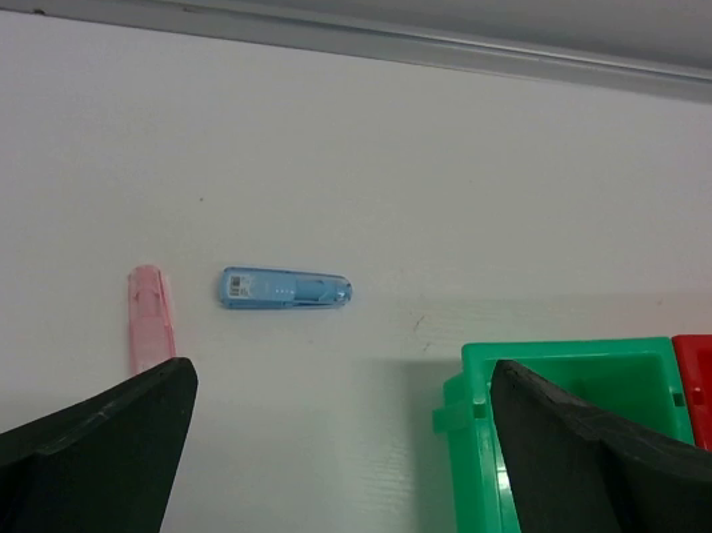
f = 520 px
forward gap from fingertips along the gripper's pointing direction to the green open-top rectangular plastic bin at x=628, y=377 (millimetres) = 79
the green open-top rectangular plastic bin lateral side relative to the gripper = right
